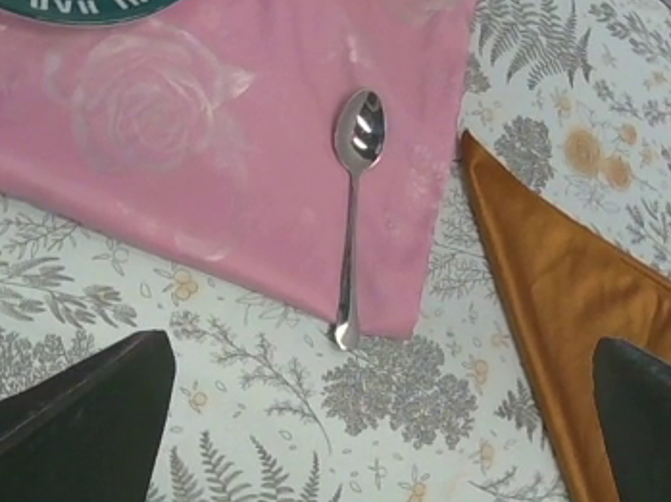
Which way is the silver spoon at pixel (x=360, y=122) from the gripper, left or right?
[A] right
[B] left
[B]
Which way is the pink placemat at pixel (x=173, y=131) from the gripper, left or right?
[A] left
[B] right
[A]
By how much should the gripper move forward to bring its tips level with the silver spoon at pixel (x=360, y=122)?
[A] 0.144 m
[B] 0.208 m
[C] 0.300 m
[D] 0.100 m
[C]
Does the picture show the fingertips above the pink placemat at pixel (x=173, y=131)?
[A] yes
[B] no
[B]
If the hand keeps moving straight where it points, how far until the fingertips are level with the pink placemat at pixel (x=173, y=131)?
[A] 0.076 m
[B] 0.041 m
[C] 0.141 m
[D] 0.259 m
[D]
